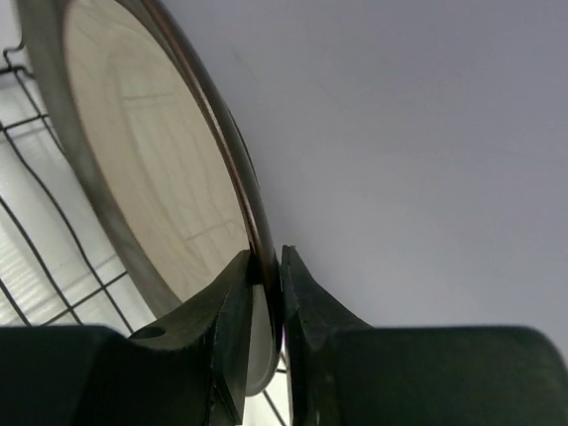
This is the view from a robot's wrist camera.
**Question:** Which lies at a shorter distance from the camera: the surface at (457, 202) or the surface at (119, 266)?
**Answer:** surface at (457, 202)

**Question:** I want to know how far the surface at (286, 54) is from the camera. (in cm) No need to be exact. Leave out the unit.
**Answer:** 30

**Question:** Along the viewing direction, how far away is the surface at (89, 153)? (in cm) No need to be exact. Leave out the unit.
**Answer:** 25

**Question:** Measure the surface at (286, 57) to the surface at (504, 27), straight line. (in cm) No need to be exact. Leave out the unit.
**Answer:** 15

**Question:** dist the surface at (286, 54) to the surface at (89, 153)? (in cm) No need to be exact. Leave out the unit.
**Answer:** 16

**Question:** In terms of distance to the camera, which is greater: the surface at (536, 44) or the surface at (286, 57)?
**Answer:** surface at (286, 57)

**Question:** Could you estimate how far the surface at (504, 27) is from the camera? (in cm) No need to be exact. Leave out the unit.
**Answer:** 21

